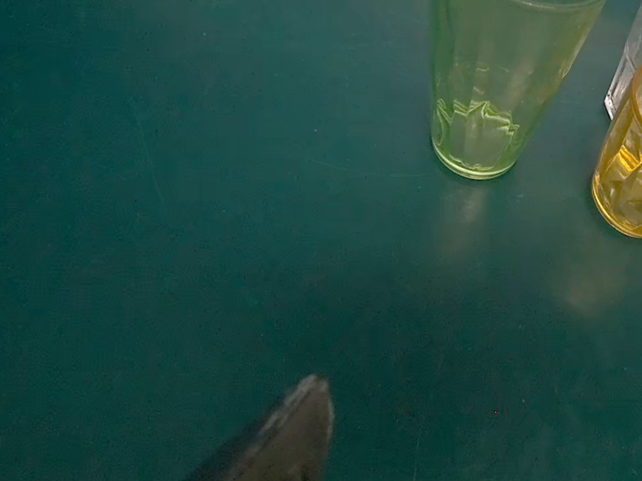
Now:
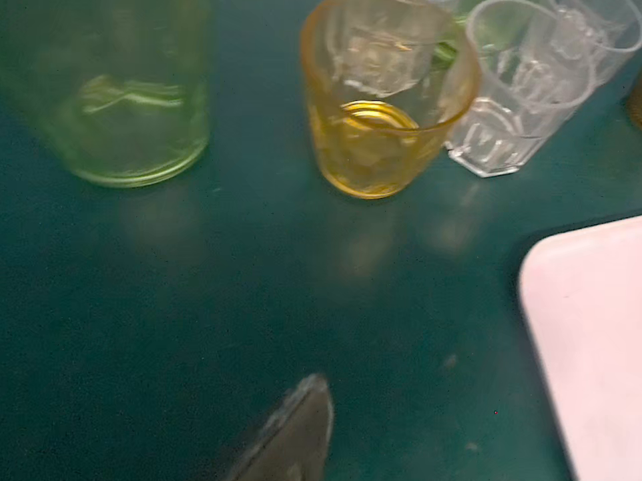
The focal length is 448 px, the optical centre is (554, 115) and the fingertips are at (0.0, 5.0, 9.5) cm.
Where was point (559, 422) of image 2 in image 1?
out of view
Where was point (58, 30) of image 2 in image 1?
[476, 52]
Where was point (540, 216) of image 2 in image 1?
out of view
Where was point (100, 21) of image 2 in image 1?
[509, 53]
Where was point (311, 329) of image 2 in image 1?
[579, 337]
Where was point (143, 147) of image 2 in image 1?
[483, 151]
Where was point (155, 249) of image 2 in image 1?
[476, 231]
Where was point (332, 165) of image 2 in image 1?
[610, 198]
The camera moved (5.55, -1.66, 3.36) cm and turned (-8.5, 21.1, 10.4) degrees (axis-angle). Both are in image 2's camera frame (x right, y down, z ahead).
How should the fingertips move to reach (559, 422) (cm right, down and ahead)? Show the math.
Same point in image 1: out of view, so can't triangulate
Depth ≈ 24.2 cm
Right of the camera ≈ 0.3 cm
Down from the camera ≈ 15.5 cm
Offset = (right, down, depth) − fingertips = (0.3, 15.5, 24.2) − (0.0, 5.0, 9.5) = (0.3, 10.5, 14.7) cm
Between the fingers? no
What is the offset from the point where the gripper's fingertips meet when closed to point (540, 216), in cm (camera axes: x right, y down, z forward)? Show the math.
Same point in image 1: out of view, so can't triangulate
Depth ≈ 30.9 cm
Right of the camera ≈ -1.0 cm
Down from the camera ≈ 6.5 cm
Offset = (right, down, depth) − fingertips = (-1.0, 6.5, 30.9) − (0.0, 5.0, 9.5) = (-1.0, 1.5, 21.4) cm
Between the fingers? no
